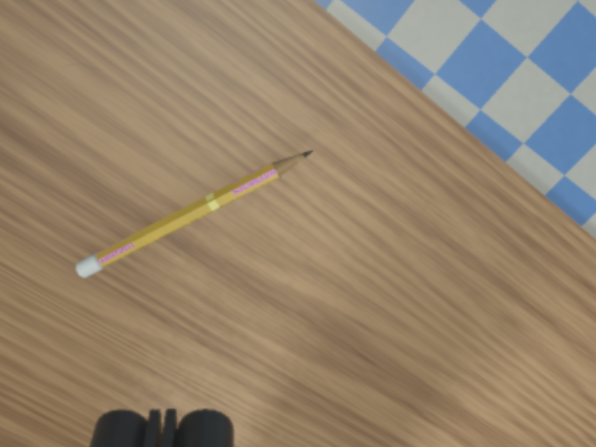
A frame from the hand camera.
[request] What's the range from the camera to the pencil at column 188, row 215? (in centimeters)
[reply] ~21.3 cm
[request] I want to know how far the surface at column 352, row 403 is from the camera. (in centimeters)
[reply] ~27.3 cm
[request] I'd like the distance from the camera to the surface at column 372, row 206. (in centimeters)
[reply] ~22.7 cm
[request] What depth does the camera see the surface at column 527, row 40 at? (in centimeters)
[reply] ~20.7 cm
